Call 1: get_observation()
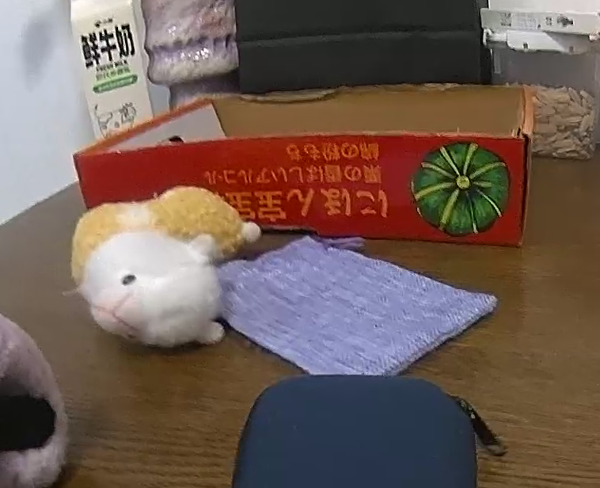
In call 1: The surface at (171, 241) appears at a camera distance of 11 in.
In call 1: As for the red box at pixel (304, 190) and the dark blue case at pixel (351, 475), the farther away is the red box.
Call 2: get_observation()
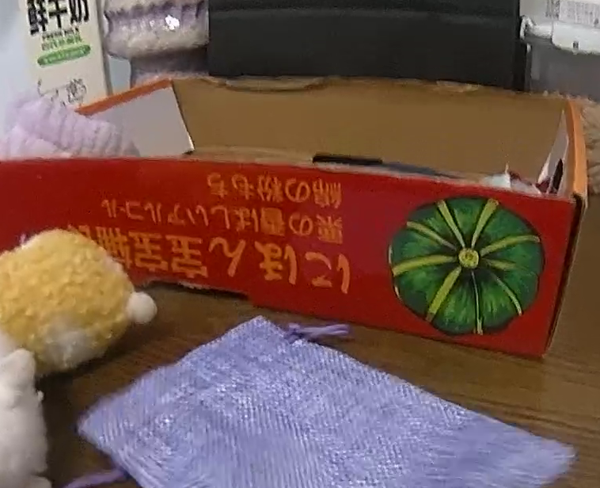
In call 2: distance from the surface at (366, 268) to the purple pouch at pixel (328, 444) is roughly 3 in
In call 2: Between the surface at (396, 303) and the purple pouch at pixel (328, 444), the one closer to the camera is the purple pouch at pixel (328, 444).
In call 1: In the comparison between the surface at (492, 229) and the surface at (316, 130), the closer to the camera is the surface at (492, 229).
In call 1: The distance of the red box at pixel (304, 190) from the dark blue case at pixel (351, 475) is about 11 in.
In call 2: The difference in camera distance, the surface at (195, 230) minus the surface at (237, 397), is 3 in.
